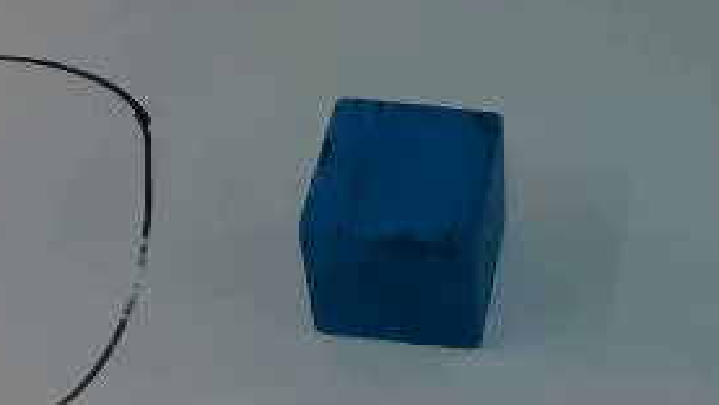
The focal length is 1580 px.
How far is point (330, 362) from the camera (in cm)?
45.7
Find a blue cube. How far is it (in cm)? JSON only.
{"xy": [406, 211], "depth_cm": 42.8}
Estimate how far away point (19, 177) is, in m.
0.503
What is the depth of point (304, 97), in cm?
52.6
